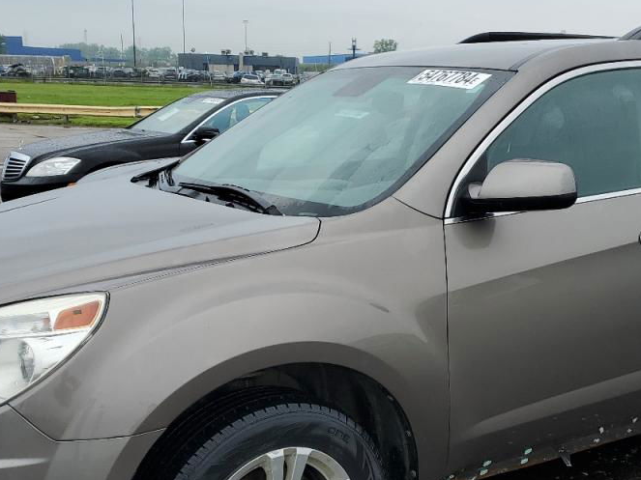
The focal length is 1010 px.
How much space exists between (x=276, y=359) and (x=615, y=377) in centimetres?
140

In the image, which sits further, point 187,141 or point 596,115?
point 187,141

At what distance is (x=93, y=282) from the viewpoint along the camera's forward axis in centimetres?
270

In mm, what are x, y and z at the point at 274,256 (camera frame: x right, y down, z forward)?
(-131, 48, 2889)

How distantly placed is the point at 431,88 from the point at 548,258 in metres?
0.79

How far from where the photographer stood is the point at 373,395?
3080 millimetres

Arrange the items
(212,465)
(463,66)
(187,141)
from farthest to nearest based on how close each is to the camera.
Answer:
(187,141)
(463,66)
(212,465)

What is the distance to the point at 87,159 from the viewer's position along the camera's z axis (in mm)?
10210

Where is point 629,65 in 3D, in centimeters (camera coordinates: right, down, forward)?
(115, -65, 373)

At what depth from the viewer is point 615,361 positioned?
3495 mm

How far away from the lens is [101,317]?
2630 mm

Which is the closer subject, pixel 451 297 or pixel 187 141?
pixel 451 297

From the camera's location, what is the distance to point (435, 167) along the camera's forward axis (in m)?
3.22

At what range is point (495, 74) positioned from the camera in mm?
3522

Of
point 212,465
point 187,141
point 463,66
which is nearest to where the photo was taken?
point 212,465

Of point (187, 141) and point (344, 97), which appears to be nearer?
point (344, 97)

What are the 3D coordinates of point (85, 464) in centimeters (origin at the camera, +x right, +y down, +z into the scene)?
(-59, 56, 253)

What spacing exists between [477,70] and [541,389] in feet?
3.80

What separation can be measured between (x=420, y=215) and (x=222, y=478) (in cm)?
102

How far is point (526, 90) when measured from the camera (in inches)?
135

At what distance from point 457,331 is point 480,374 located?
0.18m

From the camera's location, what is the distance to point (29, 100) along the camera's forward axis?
4159cm

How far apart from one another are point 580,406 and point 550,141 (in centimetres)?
93
